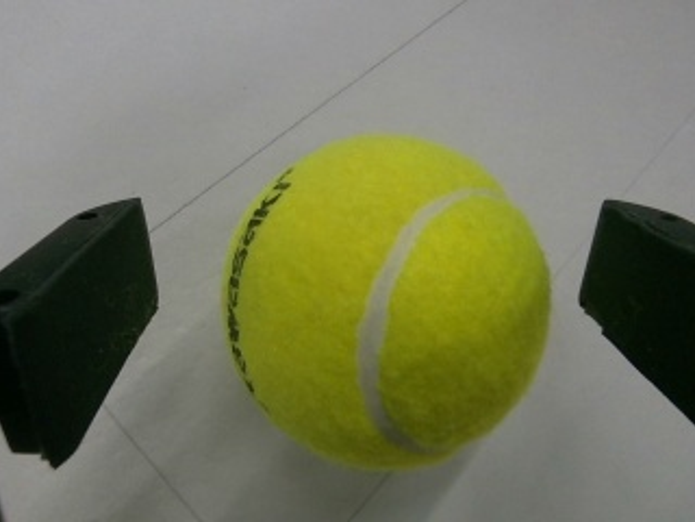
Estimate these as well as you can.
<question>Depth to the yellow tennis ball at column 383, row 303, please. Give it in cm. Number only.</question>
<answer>7.0</answer>
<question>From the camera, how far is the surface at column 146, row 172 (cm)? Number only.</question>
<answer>13.8</answer>
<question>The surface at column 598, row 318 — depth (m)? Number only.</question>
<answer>0.091</answer>
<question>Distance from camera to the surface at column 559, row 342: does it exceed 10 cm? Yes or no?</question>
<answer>yes</answer>
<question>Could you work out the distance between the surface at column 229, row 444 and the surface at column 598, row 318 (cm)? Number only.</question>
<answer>8.8</answer>
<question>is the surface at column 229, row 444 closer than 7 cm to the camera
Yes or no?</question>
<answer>no</answer>
